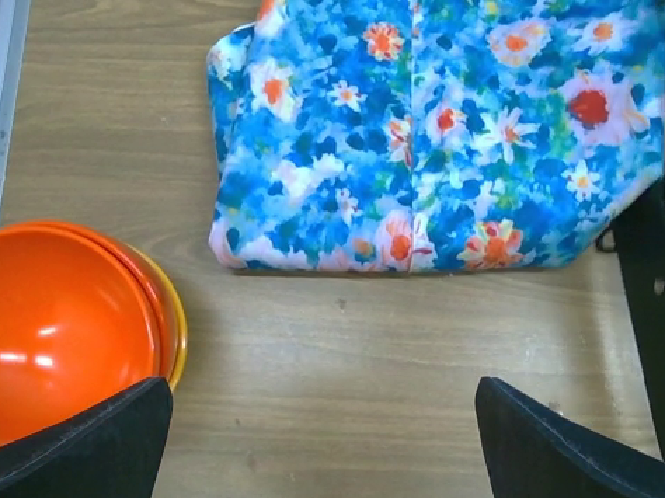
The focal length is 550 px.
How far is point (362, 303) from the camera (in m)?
0.349
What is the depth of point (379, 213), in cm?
31.2
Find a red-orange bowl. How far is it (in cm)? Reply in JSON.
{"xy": [30, 327], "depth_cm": 26.0}
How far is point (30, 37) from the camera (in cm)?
35.5
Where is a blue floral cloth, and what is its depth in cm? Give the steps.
Position in the image: (422, 124)
Edge pixels: (213, 124), (662, 124)
Span in the image = 662 - 213 = 449 px
Real span ≈ 25.8 cm
Distance from the camera = focal length · real span / span in the image = 550 · 25.8 / 449 = 31.6 cm
